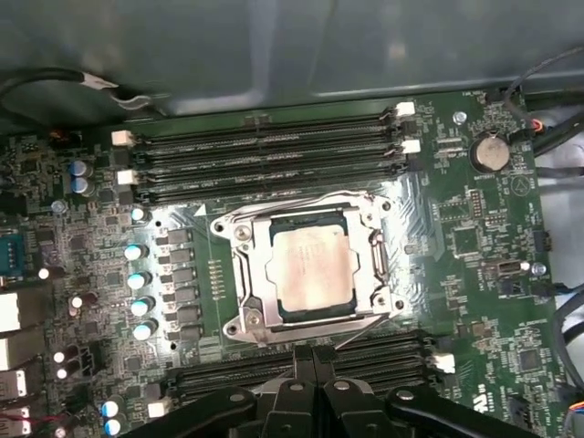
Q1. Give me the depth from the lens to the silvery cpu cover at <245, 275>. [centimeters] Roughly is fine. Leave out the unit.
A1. 19

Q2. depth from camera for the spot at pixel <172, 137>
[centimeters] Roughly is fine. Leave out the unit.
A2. 19

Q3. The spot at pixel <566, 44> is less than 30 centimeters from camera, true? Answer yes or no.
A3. yes

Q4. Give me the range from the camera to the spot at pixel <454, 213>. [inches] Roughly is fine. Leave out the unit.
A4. 8

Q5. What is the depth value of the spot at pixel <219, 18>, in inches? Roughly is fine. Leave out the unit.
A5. 5

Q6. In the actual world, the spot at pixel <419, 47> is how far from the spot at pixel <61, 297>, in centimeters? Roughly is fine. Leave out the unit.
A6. 21

